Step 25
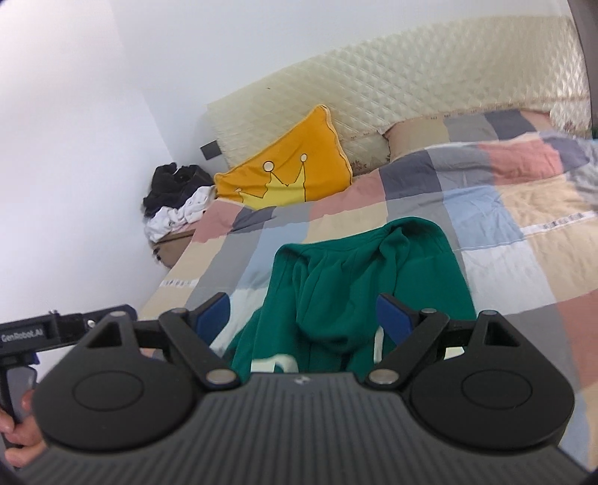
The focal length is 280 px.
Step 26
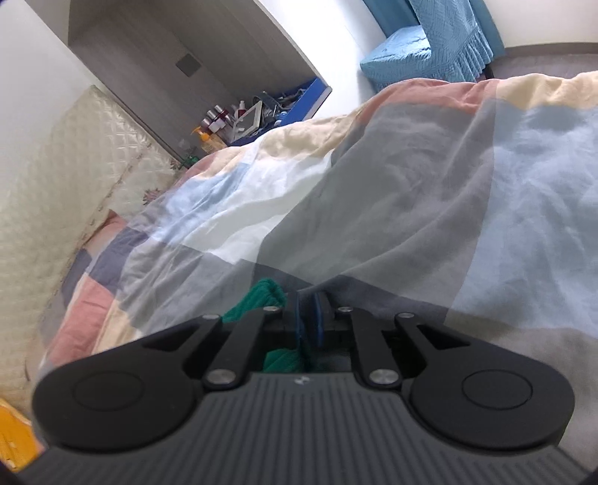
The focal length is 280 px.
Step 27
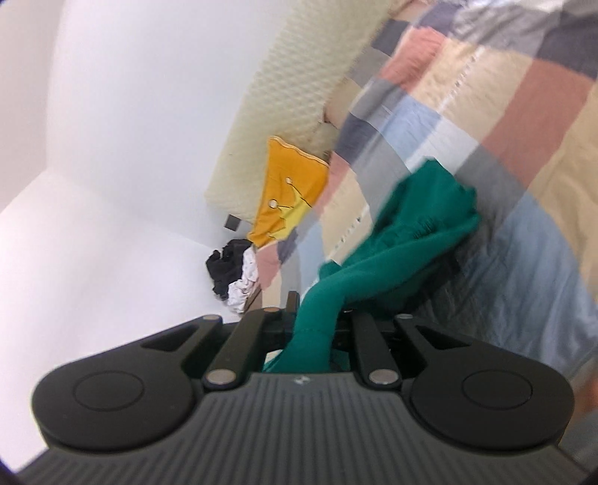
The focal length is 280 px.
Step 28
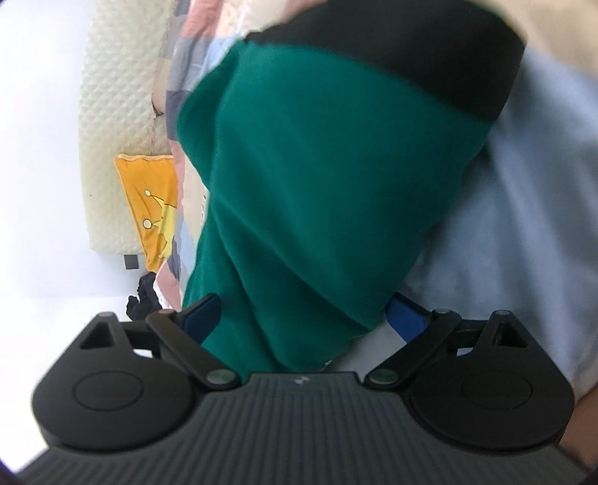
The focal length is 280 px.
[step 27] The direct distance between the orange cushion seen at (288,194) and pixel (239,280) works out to 66.9 cm.
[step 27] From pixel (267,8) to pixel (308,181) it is 86.9 cm.
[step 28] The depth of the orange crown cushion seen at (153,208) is 103.0 cm.
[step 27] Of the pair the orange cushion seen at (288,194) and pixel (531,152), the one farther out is the orange cushion seen at (288,194).
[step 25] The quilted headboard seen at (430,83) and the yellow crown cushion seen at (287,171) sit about 67.9 cm from each other.
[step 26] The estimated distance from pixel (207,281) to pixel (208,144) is 77.8 cm.
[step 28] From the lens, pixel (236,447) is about 3.6 cm away.
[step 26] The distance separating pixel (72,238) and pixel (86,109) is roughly 47.9 cm.
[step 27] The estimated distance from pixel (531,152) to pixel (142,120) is 173.3 cm.
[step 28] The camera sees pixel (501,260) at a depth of 9.3 cm.
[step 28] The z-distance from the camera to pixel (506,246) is 9.1 cm.
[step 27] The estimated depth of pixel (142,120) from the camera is 132.3 cm.
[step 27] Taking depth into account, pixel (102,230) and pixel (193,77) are 116.5 cm apart.
